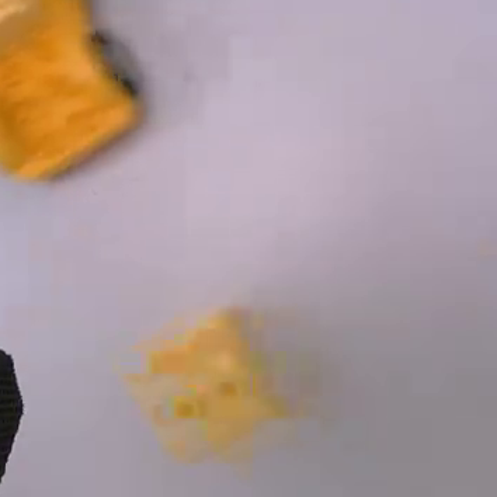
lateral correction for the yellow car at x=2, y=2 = Left.
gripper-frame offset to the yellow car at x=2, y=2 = 9.9 cm to the left, 4.4 cm up and 13.1 cm forward.
